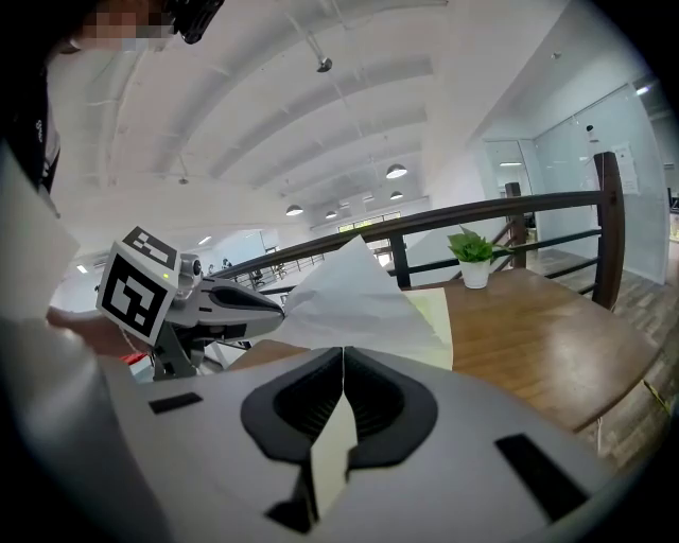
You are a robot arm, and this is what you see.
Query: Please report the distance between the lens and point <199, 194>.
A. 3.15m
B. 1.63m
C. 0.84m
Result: A.
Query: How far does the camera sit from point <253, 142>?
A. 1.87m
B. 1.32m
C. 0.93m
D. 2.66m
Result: D.
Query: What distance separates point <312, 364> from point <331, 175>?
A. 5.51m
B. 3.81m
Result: A.
